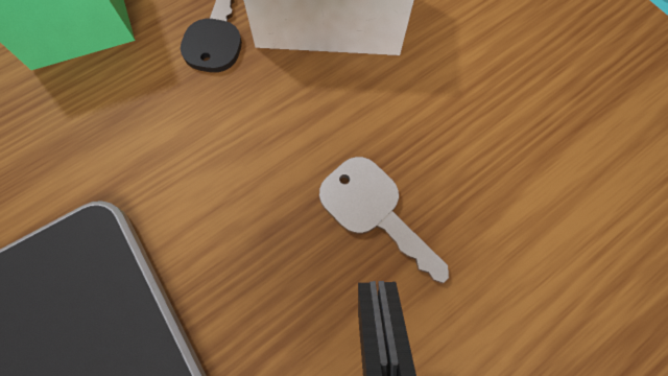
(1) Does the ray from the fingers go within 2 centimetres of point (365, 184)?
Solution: yes
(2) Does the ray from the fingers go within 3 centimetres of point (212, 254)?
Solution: no
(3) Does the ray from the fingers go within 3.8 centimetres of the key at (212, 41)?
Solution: no
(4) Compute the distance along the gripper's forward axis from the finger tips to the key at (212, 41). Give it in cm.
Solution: 9.5 centimetres
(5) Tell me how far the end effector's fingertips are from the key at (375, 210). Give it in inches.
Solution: 1.8 inches
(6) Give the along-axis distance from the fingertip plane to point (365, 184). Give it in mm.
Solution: 52 millimetres
